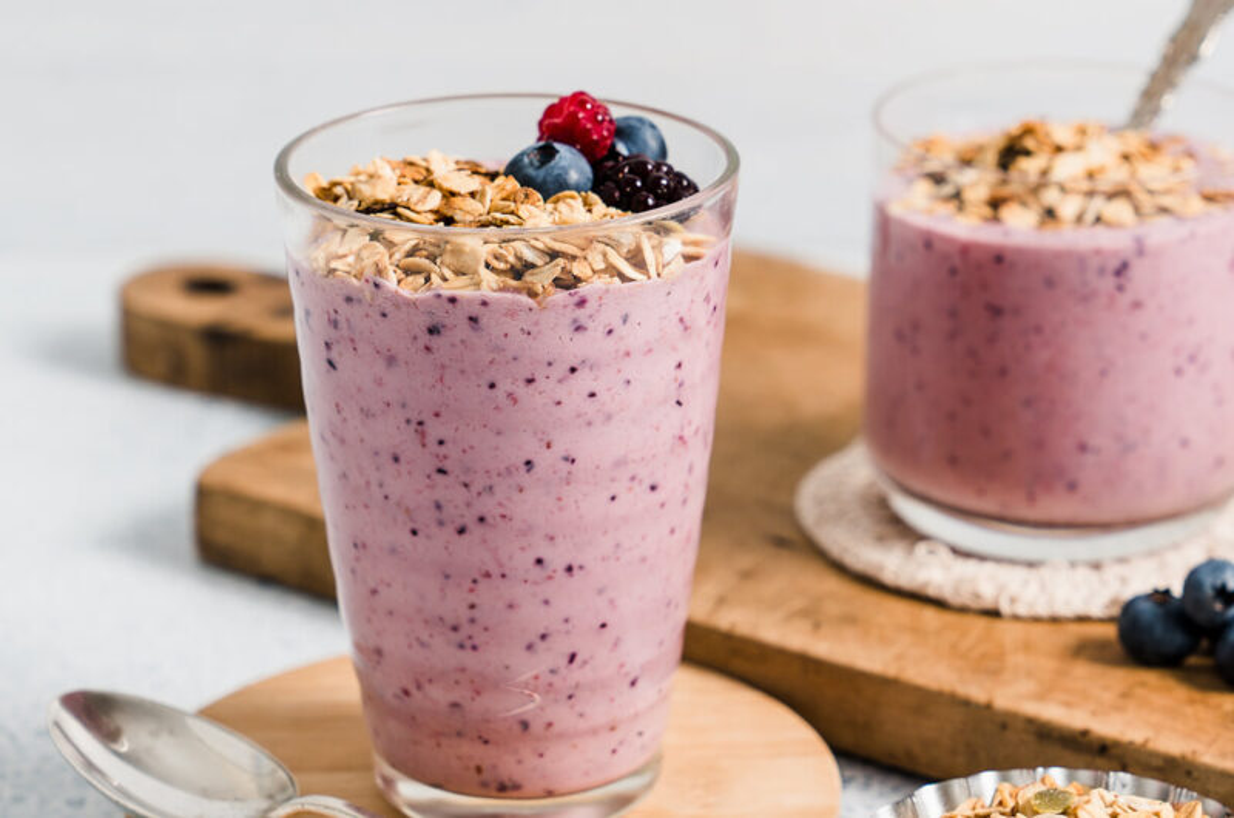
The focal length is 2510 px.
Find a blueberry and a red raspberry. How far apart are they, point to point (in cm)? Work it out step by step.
Blueberry: at (549, 169), depth ~ 47.8 cm
Red raspberry: at (579, 124), depth ~ 49.2 cm
Offset in the image plane ~ 1.1 cm
Depth offset = 49.2 - 47.8 = 1.4 cm
Straight-line distance = sqrt(offset in the image plane**2 + depth offset**2) = sqrt(1.1**2 + 1.4**2) = 1.8 cm
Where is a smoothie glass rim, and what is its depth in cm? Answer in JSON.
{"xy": [548, 230], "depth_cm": 45.5}
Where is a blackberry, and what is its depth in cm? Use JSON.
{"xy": [639, 182], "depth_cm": 47.9}
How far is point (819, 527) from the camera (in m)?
0.63
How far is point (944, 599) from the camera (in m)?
0.59
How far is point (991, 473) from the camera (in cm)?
60.8
